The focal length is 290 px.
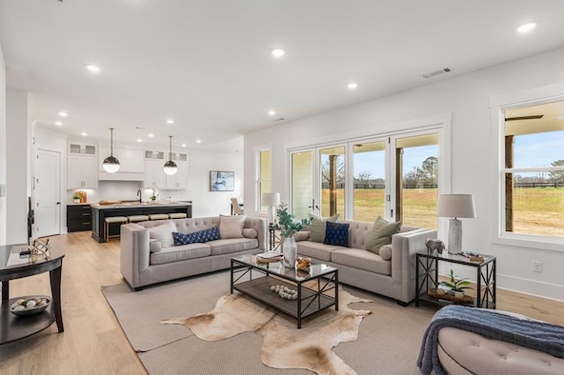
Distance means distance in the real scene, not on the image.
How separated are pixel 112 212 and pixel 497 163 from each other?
312 inches

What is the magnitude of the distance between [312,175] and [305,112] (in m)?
1.32

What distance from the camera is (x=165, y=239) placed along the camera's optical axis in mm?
4161

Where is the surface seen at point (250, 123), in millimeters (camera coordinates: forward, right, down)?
(6806, -738, -1498)

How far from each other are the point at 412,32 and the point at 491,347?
2772 millimetres

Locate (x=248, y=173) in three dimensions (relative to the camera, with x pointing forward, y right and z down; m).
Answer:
(7.82, -0.90, -0.37)

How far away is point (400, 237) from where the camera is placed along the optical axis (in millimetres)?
3206

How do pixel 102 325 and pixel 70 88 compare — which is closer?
pixel 102 325

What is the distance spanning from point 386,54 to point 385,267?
2.48m

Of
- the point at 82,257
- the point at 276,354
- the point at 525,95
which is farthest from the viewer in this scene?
the point at 82,257

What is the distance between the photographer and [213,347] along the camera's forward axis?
233 centimetres

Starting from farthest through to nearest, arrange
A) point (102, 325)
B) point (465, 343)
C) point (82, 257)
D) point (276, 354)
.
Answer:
point (82, 257) > point (102, 325) > point (276, 354) > point (465, 343)

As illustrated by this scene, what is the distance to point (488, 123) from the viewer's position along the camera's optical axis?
12.4 feet

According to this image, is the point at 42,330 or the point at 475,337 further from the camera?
the point at 42,330

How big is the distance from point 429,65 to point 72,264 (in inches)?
244

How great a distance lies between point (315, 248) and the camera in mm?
4175

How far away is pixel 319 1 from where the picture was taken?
2.43 metres

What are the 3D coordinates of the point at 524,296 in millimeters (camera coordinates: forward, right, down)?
(3406, 2879, 1294)

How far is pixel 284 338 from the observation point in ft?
8.06

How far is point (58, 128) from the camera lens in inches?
301

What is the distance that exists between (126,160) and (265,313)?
28.1 ft

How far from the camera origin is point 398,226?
147 inches

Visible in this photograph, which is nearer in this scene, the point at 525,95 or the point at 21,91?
the point at 525,95
